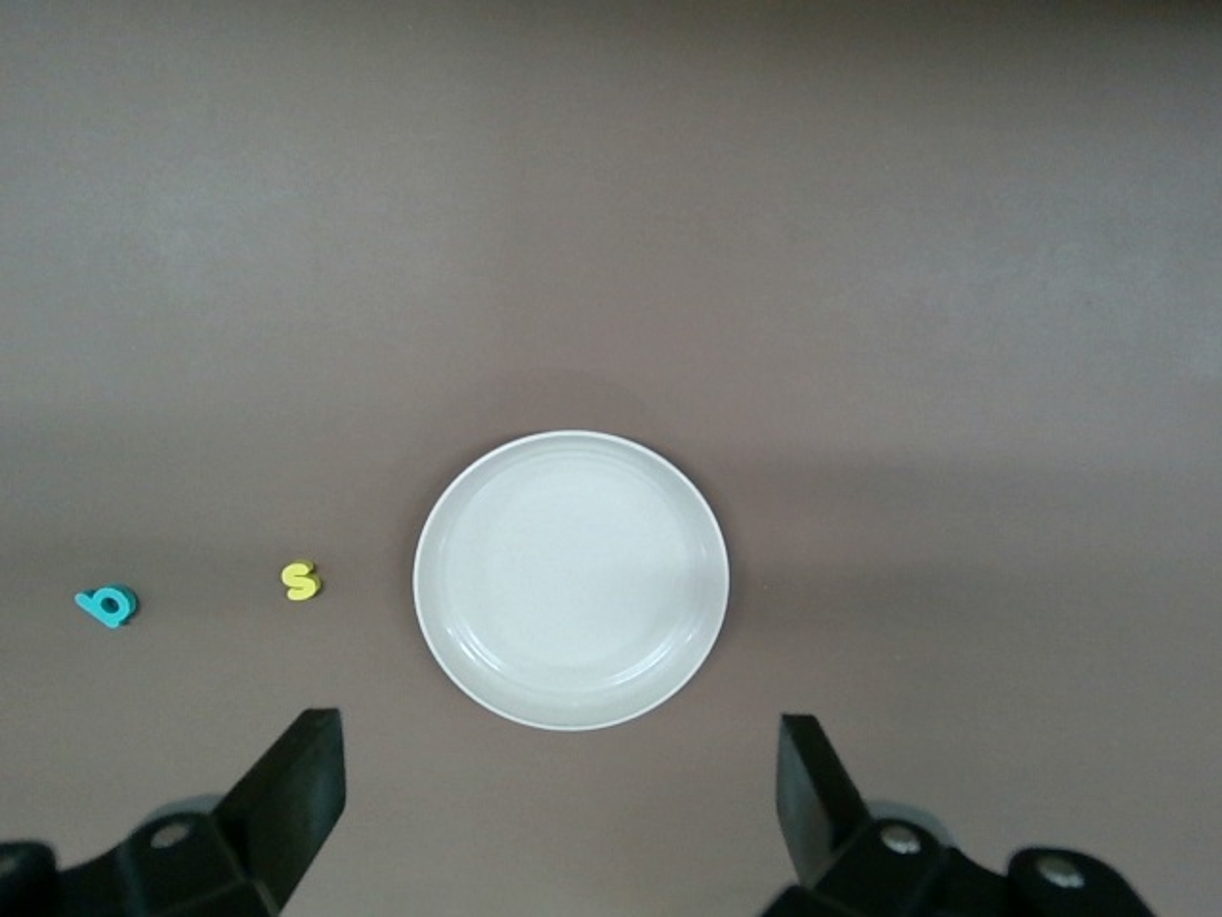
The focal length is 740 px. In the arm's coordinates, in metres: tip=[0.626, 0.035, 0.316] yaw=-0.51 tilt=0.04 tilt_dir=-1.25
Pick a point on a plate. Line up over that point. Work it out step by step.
Plate: pixel (569, 581)
Where the gripper would land: (578, 484)
Gap right in the image ≈ -0.007 m
Gap up in the image ≈ -0.066 m
Image right, in the arm's axes = (cos(yaw), sin(yaw)) = (cos(-0.51), sin(-0.51)) = (0.873, -0.488)
Image up, in the arm's axes = (-sin(yaw), cos(yaw)) = (0.488, 0.873)
Move = gap right * image right + gap up * image up = -0.007 * (0.873, -0.488) + (-0.066) * (0.488, 0.873) = (-0.038, -0.054) m
Target = tip + move = (0.626, 0.035) + (-0.038, -0.054) = (0.588, -0.019) m
Length of the move = sqrt((-0.038)^2 + (-0.054)^2) = 0.066 m
Lined up to begin with (within 0.02 m)? 0.066 >= 0.02, so no
